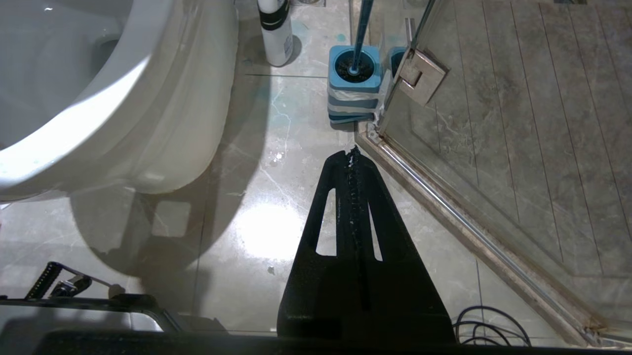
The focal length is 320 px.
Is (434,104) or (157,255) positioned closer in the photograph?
(434,104)

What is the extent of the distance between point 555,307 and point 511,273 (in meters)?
0.090

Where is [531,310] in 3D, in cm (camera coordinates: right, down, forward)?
(41.3, 26.1, 61.5)

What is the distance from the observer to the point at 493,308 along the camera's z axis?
61.8cm

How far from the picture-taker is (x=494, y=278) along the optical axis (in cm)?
63.6

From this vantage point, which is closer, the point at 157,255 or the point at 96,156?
the point at 96,156

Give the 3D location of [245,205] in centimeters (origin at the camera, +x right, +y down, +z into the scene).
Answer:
(-15.7, 6.3, 68.7)

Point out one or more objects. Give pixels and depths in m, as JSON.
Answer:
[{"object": "white cleaner bottle", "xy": [275, 32], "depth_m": 0.705}]

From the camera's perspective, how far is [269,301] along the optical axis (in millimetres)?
622

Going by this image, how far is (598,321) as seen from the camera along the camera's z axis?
570mm

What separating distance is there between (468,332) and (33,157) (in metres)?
0.702

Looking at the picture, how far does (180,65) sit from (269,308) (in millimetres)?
458

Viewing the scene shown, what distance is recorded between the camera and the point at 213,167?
716 millimetres

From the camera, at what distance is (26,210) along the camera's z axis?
2.249 feet

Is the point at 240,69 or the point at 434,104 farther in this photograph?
the point at 240,69

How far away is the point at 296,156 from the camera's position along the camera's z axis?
0.728 m

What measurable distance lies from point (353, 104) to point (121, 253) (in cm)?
56.6

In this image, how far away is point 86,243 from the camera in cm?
66.0
